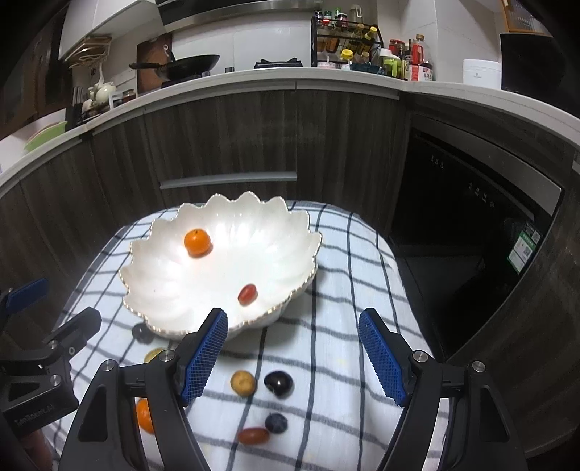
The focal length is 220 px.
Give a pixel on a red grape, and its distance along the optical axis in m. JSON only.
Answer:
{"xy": [247, 294], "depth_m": 0.275}

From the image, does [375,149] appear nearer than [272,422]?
No

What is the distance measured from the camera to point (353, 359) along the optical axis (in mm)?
212

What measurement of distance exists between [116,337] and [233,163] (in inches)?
27.46

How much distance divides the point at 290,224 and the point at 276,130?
503 millimetres

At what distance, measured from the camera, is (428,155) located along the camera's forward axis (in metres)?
0.53

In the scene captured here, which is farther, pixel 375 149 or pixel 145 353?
pixel 375 149

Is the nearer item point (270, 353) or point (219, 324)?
point (219, 324)

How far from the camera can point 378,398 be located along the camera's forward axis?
177 millimetres

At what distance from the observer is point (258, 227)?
1.254 ft

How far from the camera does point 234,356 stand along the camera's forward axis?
228 mm

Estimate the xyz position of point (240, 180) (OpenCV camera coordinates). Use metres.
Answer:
(-0.200, -0.261, 0.804)

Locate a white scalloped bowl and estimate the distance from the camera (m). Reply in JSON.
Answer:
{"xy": [276, 225], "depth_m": 0.367}

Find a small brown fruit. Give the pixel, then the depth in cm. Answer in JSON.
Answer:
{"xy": [243, 382], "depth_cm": 18.5}

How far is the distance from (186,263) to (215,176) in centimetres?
56.1

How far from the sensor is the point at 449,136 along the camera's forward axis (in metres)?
0.41

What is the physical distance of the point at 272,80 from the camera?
568 mm

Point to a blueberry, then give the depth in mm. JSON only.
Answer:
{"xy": [276, 423], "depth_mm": 158}

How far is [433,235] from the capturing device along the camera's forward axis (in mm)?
566

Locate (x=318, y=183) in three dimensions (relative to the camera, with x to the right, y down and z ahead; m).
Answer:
(0.095, -0.252, 0.814)

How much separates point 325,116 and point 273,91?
0.20 metres
